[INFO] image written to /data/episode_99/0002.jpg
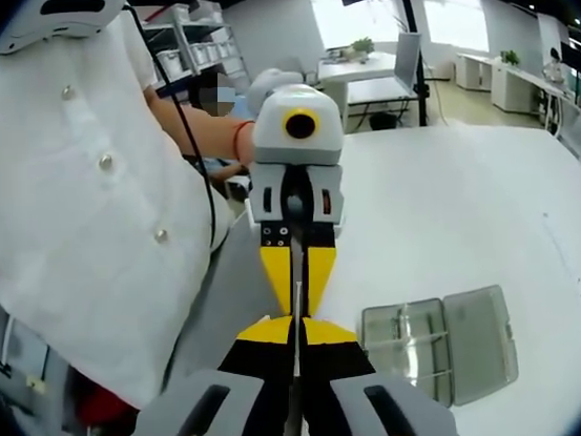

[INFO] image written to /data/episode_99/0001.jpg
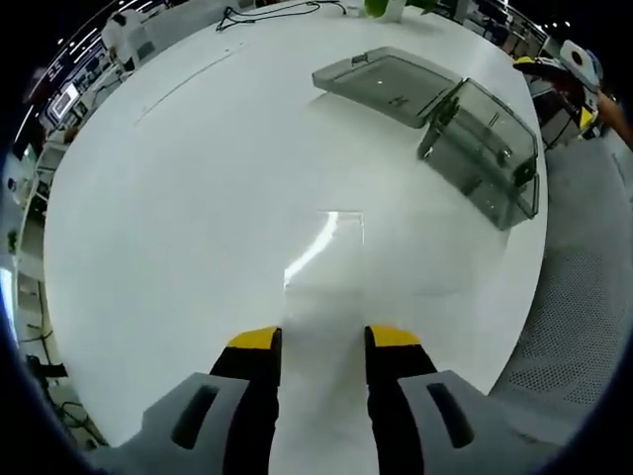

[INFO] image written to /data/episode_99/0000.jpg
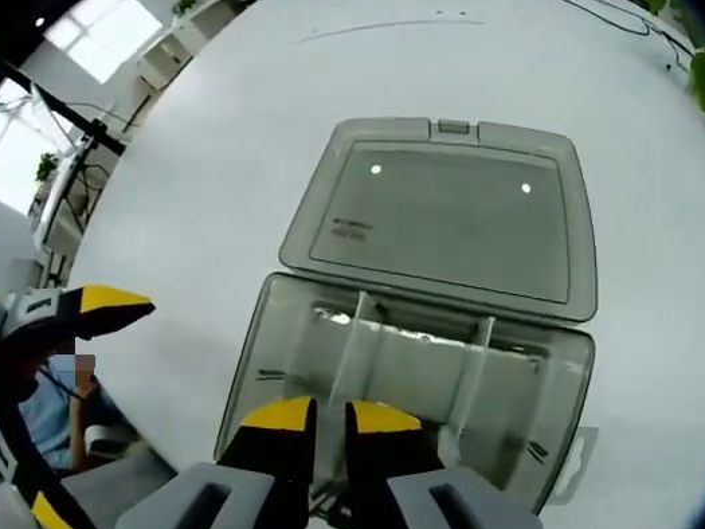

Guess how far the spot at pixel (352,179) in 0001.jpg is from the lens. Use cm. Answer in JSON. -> {"answer_cm": 16}
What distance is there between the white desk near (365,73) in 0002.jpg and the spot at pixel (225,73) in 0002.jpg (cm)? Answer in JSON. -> {"answer_cm": 173}
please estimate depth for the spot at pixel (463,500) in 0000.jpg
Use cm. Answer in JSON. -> {"answer_cm": 5}
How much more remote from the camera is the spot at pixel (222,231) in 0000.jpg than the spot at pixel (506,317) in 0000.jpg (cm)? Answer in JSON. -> {"answer_cm": 13}
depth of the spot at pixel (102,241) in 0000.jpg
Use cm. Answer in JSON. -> {"answer_cm": 36}
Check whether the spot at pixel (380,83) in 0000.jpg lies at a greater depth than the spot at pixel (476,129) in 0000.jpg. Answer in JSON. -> {"answer": true}
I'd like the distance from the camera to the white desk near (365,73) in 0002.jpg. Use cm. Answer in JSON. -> {"answer_cm": 165}
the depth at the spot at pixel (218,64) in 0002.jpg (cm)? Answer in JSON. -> {"answer_cm": 208}
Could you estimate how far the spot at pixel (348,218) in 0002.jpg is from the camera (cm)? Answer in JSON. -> {"answer_cm": 46}
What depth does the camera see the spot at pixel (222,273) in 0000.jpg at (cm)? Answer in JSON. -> {"answer_cm": 22}
